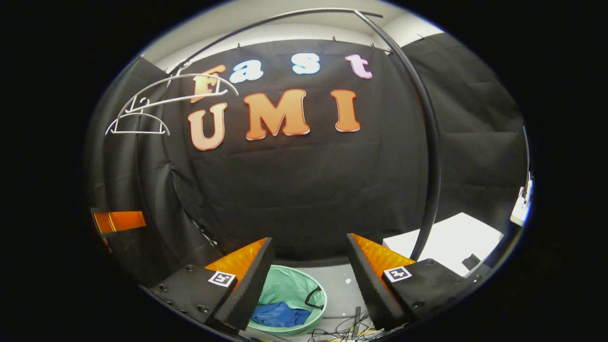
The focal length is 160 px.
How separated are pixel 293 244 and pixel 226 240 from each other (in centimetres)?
52.1

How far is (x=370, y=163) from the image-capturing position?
0.881 meters

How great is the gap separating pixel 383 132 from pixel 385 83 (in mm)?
453

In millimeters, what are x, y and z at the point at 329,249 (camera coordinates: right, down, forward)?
(188, 638, 1015)

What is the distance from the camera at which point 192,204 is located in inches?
34.15

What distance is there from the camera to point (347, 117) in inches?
32.31

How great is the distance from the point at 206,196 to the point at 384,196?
1.214m

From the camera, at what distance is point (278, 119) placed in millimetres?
807

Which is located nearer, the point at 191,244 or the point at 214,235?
the point at 191,244

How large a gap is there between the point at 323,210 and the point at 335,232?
22.7 centimetres

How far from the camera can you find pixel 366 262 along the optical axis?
0.088 m

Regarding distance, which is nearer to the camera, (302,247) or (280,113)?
(280,113)

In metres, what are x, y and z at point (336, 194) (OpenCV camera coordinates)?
(0.192, 0.142, 0.918)

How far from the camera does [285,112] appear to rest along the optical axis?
31.64 inches

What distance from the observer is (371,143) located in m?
0.858

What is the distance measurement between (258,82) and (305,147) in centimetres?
56.7

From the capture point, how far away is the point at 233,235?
963 millimetres

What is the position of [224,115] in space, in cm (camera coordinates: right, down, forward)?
(-49.2, -41.3, 77.2)

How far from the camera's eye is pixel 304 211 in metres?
0.932

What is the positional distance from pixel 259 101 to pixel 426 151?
1.216 metres
